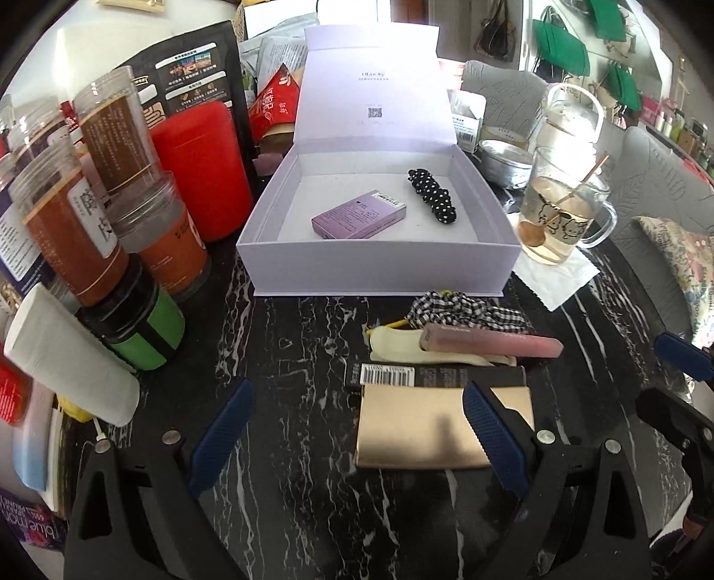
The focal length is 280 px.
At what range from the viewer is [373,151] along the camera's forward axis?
12.98 inches

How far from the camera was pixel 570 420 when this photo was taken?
0.147 metres

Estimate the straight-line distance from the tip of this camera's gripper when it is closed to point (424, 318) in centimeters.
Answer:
6.5

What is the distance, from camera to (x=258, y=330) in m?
0.212

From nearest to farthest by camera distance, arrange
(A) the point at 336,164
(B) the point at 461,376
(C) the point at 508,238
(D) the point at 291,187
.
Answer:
(B) the point at 461,376
(C) the point at 508,238
(D) the point at 291,187
(A) the point at 336,164

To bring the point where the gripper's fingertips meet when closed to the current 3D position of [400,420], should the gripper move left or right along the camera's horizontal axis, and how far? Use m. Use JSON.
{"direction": "right", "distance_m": 0.023}

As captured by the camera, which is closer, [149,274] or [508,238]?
[149,274]

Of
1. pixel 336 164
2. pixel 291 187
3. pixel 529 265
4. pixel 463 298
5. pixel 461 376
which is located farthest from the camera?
pixel 336 164

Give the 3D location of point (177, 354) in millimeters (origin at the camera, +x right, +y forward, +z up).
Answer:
(-154, 198, -46)

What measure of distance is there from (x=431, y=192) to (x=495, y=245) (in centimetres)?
13.2

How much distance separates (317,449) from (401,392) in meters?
0.069

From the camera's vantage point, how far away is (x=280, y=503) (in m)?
0.132

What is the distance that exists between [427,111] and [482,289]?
0.274 m

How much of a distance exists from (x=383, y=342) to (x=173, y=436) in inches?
4.91

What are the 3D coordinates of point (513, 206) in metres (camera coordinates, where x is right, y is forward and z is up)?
(0.217, 0.314, 0.131)

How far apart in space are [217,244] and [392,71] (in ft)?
1.201

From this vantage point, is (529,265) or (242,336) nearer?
(242,336)

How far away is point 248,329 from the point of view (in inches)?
8.38

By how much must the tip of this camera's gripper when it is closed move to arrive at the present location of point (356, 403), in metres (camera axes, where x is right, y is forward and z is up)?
(0.001, 0.044, -0.033)

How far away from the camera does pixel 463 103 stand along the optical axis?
1.230 feet

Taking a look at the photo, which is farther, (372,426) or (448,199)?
(448,199)

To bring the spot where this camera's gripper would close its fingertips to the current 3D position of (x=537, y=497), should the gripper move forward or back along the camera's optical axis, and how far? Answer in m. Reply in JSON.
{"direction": "back", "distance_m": 0.089}

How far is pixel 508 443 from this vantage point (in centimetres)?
6.7

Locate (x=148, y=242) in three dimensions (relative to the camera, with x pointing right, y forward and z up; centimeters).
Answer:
(-17.2, 17.7, 4.9)

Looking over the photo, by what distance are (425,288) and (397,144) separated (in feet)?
0.733

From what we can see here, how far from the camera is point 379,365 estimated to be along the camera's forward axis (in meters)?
0.162

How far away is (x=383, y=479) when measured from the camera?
14.1 centimetres
